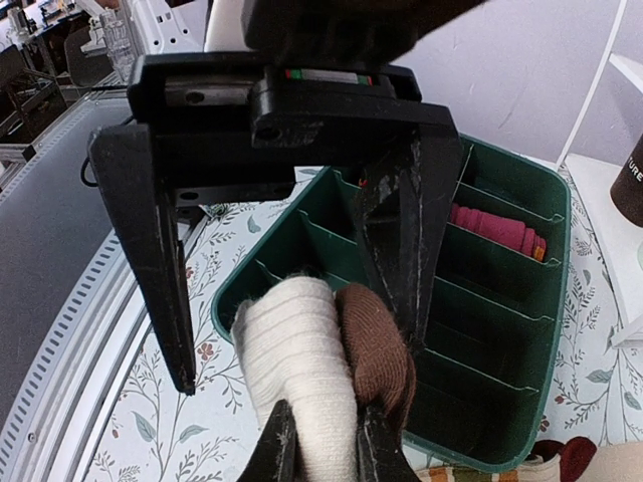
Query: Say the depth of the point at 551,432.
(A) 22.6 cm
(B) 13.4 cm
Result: (A) 22.6 cm
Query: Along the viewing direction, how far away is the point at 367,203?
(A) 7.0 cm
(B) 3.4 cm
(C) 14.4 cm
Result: (C) 14.4 cm
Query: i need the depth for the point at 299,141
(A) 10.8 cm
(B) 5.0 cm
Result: (A) 10.8 cm
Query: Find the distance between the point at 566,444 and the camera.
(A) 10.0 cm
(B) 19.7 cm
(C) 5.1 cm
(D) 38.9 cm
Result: (B) 19.7 cm
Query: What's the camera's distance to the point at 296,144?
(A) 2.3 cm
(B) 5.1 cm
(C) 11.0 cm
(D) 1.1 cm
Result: (C) 11.0 cm
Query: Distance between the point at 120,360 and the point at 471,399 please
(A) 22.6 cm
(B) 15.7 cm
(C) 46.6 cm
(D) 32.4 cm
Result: (D) 32.4 cm
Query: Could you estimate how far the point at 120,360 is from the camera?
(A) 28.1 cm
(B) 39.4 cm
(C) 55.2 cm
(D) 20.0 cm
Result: (A) 28.1 cm
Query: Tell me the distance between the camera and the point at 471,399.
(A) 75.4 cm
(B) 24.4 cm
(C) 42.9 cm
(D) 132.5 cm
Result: (B) 24.4 cm
